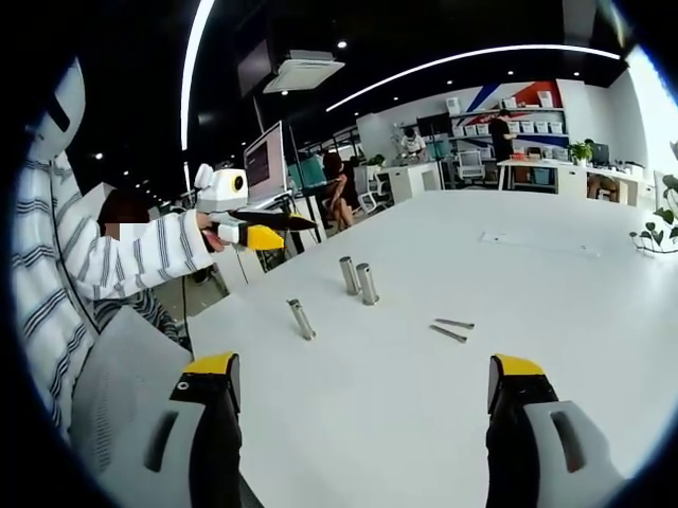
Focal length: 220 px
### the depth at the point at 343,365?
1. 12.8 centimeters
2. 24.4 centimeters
2

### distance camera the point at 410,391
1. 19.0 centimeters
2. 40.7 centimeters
1

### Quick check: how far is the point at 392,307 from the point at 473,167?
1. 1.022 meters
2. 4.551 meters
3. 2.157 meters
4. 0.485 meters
2

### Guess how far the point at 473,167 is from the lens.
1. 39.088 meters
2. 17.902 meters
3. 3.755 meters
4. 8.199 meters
3

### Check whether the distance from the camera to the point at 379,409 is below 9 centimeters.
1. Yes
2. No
2

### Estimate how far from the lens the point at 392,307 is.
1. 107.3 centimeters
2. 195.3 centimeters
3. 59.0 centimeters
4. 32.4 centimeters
4

